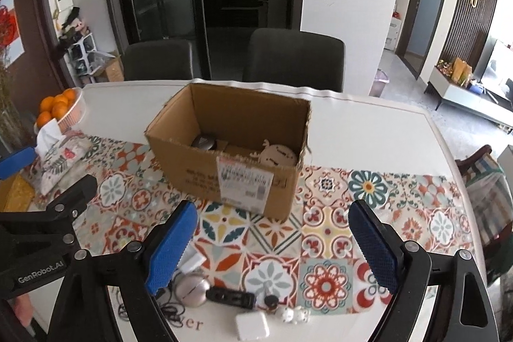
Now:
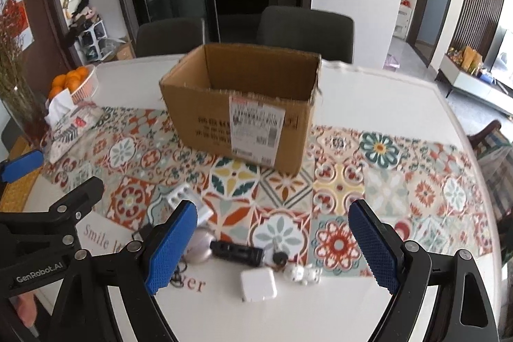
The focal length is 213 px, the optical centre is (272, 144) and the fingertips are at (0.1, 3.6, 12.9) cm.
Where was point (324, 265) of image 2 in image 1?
[312, 305]
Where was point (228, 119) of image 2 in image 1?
[216, 175]
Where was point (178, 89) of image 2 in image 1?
[164, 143]
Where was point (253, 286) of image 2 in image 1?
[247, 327]
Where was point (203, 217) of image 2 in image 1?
[196, 263]
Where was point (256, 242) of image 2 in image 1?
[248, 287]
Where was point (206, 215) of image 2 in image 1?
[199, 261]
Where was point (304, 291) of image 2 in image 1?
[294, 330]
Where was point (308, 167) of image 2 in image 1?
[297, 211]
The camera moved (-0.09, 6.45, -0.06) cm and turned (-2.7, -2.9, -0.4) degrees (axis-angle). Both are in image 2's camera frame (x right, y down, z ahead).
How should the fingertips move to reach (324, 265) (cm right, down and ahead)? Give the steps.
Same point in image 1: (312, 305)
Lens distortion: too large to triangulate
Depth ~ 26.8 cm
Right of the camera ~ 7.5 cm
Down from the camera ~ 17.6 cm
Offset = (right, down, depth) - fingertips = (7.5, 17.6, 26.8) - (0.1, 3.6, 12.9) = (7.4, 14.0, 13.9) cm
Between the fingers? no
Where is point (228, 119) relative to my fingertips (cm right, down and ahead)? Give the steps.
Same point in image 1: (216, 175)
Lens distortion: small
Without the rotation = (216, 175) rotated by (2.7, 2.9, 0.4) degrees = (227, 164)
Shift in y = 164 - 119 = 45 px
Pixels from centre = 164 - 144 = 20 px
Depth = (focal length * move down - pixels from centre * move ahead) / shift = (213 * 6.45 - 20 * (-0.06)) / 45 = (1373.85 - (-1.2)) / 45 = 1375.05 / 45 = 30.6 cm
Right of the camera = (x - centre x) * depth / focal length = (228 - 272) * 30.6 / 213 = -6.3 cm
Down from the camera = (y - centre y) * depth / focal length = (119 - 144) * 30.6 / 213 = -3.6 cm
Offset = (right, down, depth) - fingertips = (-6.3, -3.6, 30.6) - (0.1, 3.6, 12.9) = (-6.4, -7.2, 17.7) cm
Between the fingers? no
